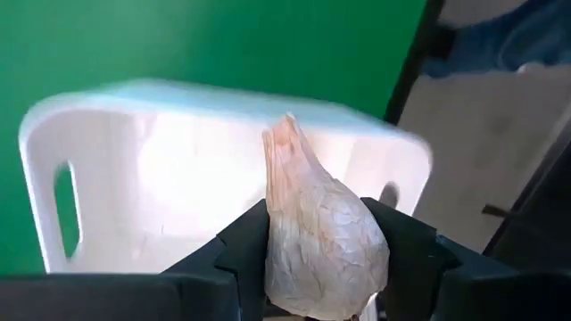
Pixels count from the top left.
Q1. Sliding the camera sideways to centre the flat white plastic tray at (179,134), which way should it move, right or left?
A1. left

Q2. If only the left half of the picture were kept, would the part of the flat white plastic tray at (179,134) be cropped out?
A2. no

